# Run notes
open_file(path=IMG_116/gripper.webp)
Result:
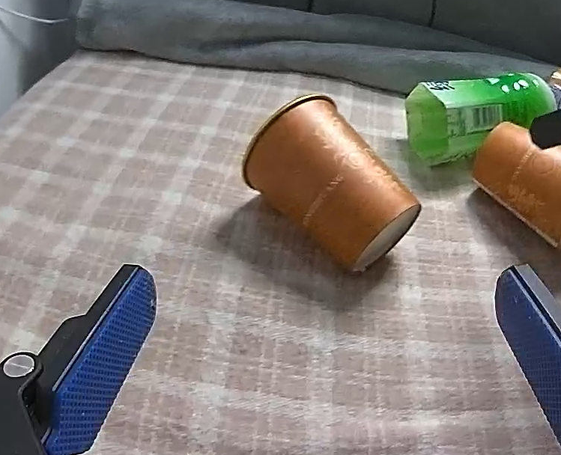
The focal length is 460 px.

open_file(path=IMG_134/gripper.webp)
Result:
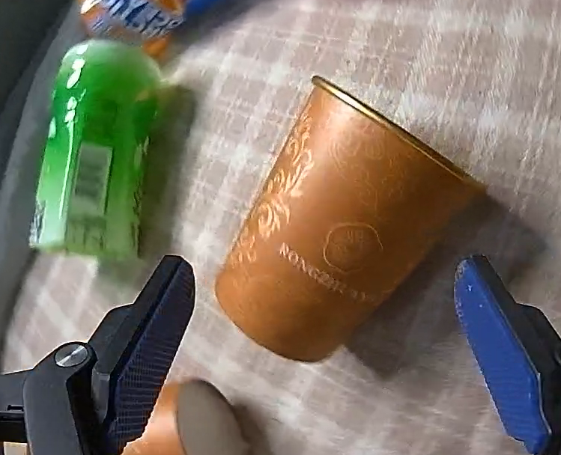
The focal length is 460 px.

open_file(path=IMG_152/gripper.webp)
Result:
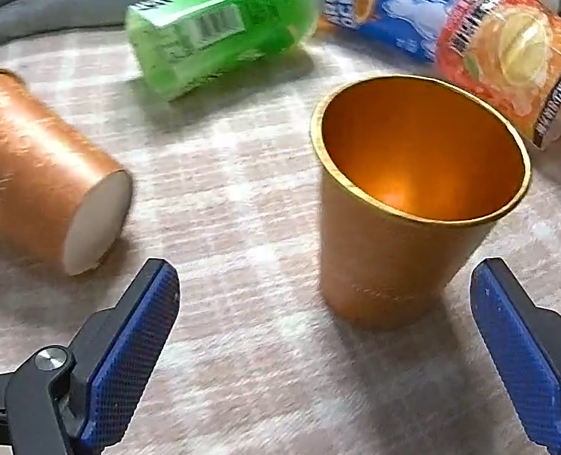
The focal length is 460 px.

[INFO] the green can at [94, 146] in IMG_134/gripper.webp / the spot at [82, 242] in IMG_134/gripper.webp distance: 0.06 m
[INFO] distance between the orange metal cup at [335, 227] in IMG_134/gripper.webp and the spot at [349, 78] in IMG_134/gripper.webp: 0.12 m
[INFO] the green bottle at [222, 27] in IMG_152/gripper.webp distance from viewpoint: 0.25 m
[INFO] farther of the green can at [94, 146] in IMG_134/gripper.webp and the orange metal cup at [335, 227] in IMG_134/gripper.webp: the green can
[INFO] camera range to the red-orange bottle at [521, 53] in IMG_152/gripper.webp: 0.23 m
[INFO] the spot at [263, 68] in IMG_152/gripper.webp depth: 0.31 m
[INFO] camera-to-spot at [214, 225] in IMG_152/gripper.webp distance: 0.22 m
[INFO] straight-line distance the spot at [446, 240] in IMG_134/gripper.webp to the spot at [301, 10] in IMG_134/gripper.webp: 0.17 m
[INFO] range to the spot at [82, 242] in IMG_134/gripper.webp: 0.27 m
